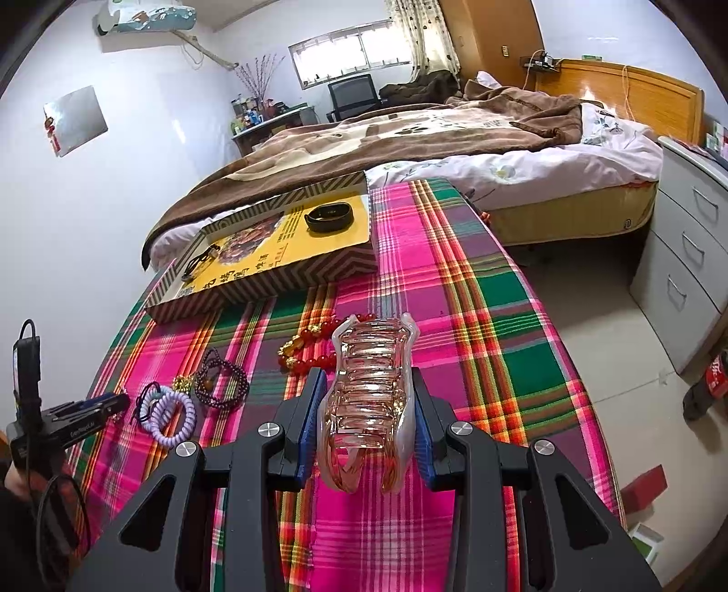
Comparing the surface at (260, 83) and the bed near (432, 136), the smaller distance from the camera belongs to the bed near (432, 136).
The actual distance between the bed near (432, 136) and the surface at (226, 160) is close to 204.5 centimeters.
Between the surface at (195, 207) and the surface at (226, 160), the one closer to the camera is the surface at (195, 207).
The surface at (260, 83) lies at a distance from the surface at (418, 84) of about 158.4 centimeters.
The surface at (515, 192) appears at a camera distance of 56.2 centimeters.
